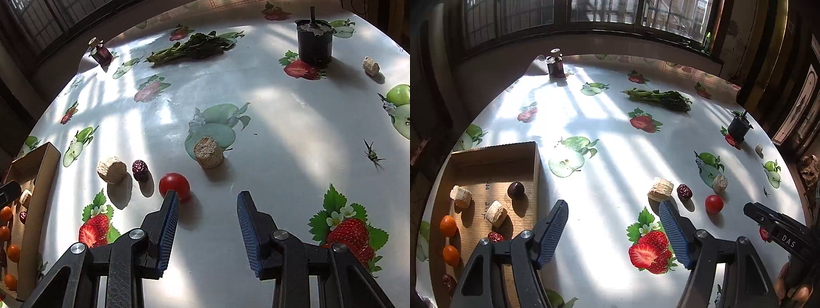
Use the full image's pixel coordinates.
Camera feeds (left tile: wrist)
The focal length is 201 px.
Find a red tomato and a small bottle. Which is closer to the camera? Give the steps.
Red tomato: at (174, 183), depth ≈ 18.3 cm
Small bottle: at (101, 52), depth ≈ 55.2 cm
Comparison: 18.3 < 55.2
Answer: red tomato
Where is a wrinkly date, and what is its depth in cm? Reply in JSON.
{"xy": [140, 169], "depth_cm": 21.6}
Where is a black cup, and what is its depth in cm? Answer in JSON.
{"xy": [314, 40], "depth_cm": 23.3}
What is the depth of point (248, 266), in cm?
14.0
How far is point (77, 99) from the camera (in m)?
0.468
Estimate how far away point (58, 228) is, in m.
0.217
